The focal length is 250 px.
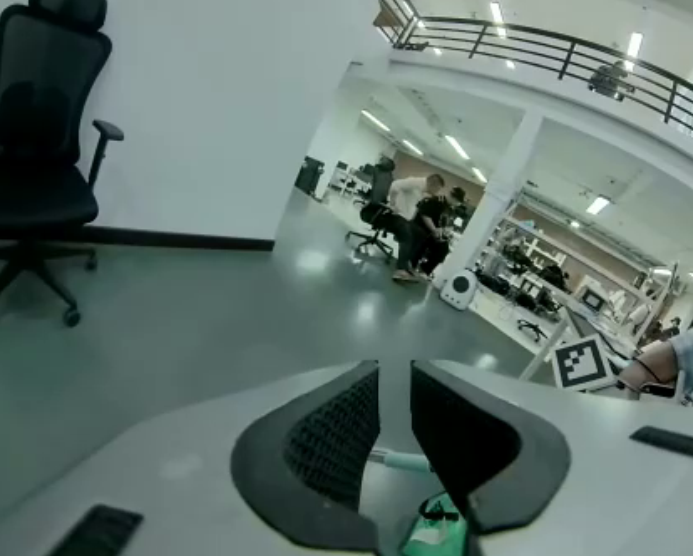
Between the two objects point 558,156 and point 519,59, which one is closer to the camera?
point 519,59

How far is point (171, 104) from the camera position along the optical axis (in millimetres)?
1059

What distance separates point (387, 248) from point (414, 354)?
1.985 meters

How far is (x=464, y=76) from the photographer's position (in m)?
2.640

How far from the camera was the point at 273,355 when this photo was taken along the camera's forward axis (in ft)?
4.101

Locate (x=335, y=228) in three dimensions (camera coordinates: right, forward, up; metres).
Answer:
(-0.179, 3.895, 0.762)

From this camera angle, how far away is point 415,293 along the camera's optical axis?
110.12 inches

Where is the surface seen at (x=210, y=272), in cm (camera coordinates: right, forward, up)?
(-88.4, 159.0, 2.0)

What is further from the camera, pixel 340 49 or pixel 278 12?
pixel 340 49

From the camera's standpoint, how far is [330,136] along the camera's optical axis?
4.947m

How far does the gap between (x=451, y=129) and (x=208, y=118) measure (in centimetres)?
466.7

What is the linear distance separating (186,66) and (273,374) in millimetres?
1600

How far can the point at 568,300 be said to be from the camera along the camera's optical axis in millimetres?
2195

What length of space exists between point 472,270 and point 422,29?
13.965ft

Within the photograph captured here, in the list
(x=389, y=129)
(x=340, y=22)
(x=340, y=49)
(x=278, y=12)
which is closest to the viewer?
(x=278, y=12)

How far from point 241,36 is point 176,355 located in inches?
64.13

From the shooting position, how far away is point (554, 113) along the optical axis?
6.566 feet

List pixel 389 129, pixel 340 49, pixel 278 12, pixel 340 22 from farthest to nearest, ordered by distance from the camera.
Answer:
pixel 389 129, pixel 340 49, pixel 340 22, pixel 278 12

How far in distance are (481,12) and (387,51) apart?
3432mm

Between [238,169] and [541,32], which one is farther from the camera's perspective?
[541,32]

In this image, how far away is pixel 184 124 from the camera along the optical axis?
1179 millimetres

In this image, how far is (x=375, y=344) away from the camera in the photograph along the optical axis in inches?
66.27

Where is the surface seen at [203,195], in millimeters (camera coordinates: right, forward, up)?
(-955, 1533, 512)
